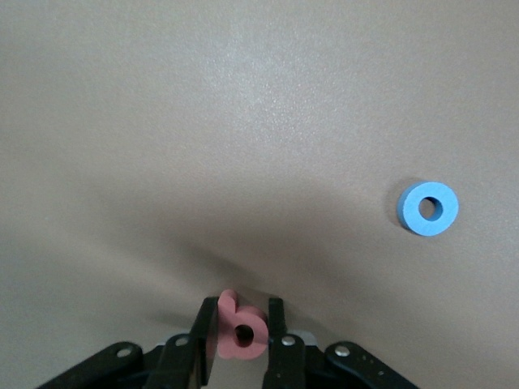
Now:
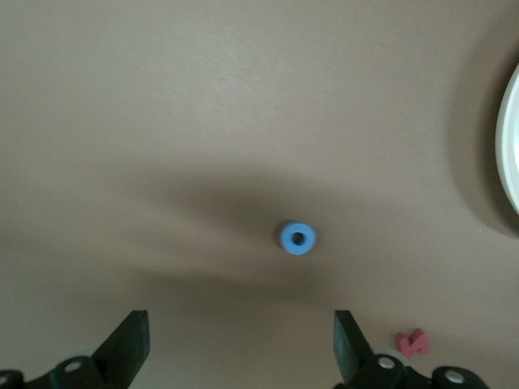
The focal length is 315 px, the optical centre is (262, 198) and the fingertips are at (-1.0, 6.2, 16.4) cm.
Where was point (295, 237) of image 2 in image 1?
[425, 206]
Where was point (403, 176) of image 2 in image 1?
out of view
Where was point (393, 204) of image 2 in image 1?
out of view
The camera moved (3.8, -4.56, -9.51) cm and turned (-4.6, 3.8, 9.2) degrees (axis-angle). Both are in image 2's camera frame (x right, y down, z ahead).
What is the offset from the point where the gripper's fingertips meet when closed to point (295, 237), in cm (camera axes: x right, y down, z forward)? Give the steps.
Match in image 1: (425, 206)
Lens distortion: small
With the camera's turn undone = (425, 206) rotated by (4.6, -3.8, -9.2) degrees = (397, 157)
Disparity in x = 397 - 295 = 102 px
Pixels from centre = 397 - 262 = 135 px
Depth = (focal length * move right - pixels from centre * move ahead) / disparity = (315 * 3.8 - 135 * (-9.51)) / 102 = (1197 - (-1283.85)) / 102 = 2480.85 / 102 = 24.3 cm
Right of the camera = (x - centre x) * depth / focal length = (295 - 262) * 24.3 / 315 = 2.5 cm
Down from the camera = (y - centre y) * depth / focal length = (237 - 198) * 24.3 / 315 = 3.0 cm
From the fingertips = (right, down, depth) - fingertips = (2.5, 3.0, 24.3) - (-1.0, 6.2, 16.4) = (3.5, -3.2, 7.9) cm
Between the fingers? no
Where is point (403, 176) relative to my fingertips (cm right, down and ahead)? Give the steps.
Match in image 1: out of view, so can't triangulate
Depth by eye: about 23.8 cm
Right of the camera = (x - centre x) * depth / focal length = (403 - 262) * 23.8 / 315 = 10.7 cm
Down from the camera = (y - centre y) * depth / focal length = (176 - 198) * 23.8 / 315 = -1.7 cm
From the fingertips = (right, down, depth) - fingertips = (10.7, -1.7, 23.8) - (-1.0, 6.2, 16.4) = (11.7, -7.9, 7.4) cm
Between the fingers? no
